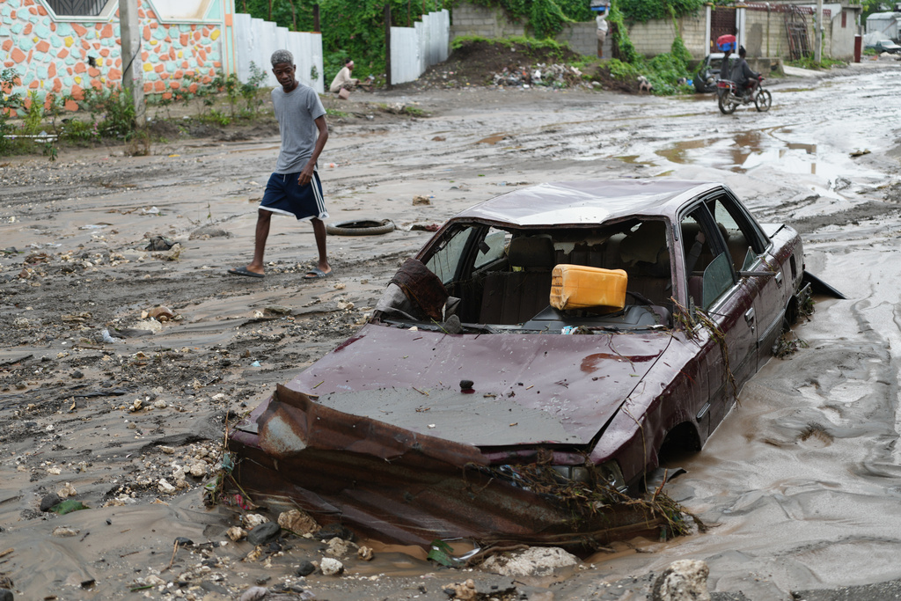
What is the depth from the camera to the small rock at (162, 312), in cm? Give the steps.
Edge pixels: (151, 308), (172, 318)
Actual span across the view ≈ 14.7 cm
Span in the image = √((172 − 151)² + (318 − 308)²) = 23 px
Focal length ≈ 1250 px
Distance = focal length × actual span / span in the image = 1250 × 14.7 / 23 = 798.9 cm
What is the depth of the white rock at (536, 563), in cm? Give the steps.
Edge pixels: (483, 562), (580, 562)
Actual span across the view ≈ 31.3 cm
Span in the image = 580 − 483 = 97 px
Distance = focal length × actual span / span in the image = 1250 × 31.3 / 97 = 403.4 cm
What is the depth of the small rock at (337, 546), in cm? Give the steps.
Edge pixels: (326, 543), (353, 543)
Actual span across the view ≈ 9.0 cm
Span in the image = 353 − 326 = 27 px
Distance = focal length × actual span / span in the image = 1250 × 9.0 / 27 = 416.7 cm
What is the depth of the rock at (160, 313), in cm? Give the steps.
Edge pixels: (151, 308), (172, 318)
Actual span across the view ≈ 14.6 cm
Span in the image = √((172 − 151)² + (318 − 308)²) = 23 px
Distance = focal length × actual span / span in the image = 1250 × 14.6 / 23 = 793.5 cm
